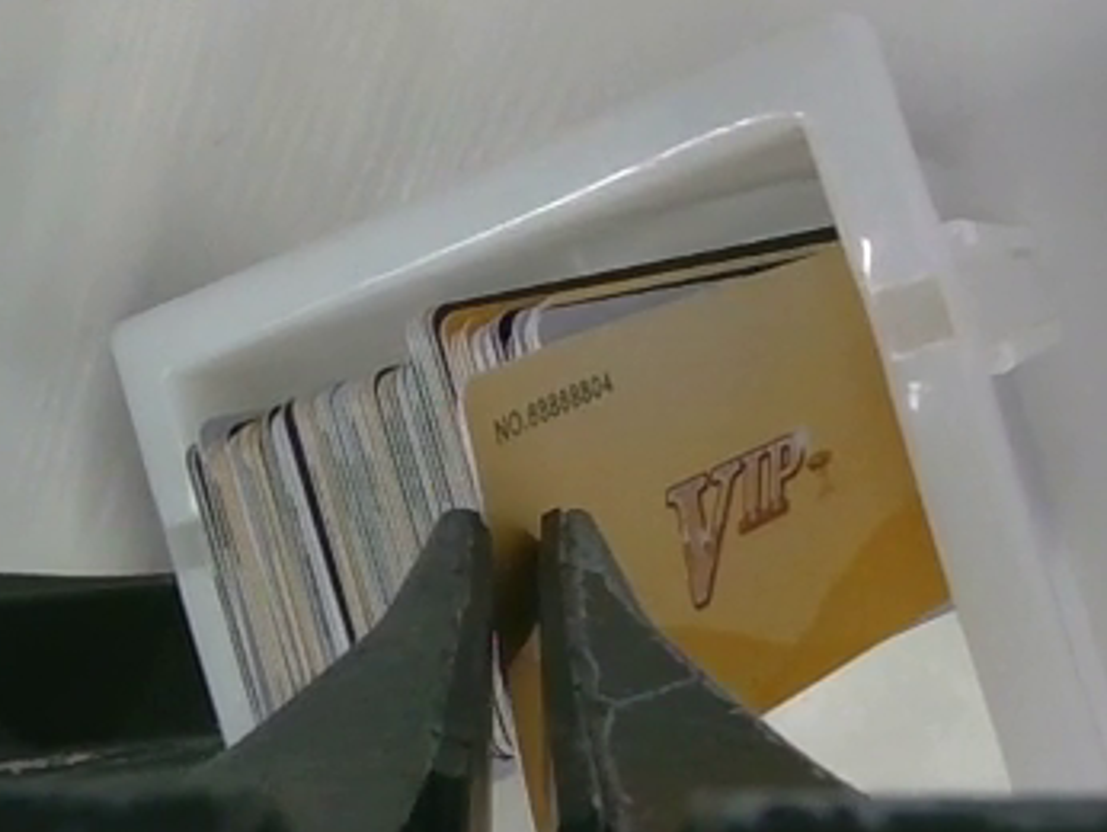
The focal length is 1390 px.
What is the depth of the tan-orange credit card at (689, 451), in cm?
15.6
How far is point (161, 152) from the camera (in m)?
0.300
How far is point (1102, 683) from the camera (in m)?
0.218
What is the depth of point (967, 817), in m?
0.033
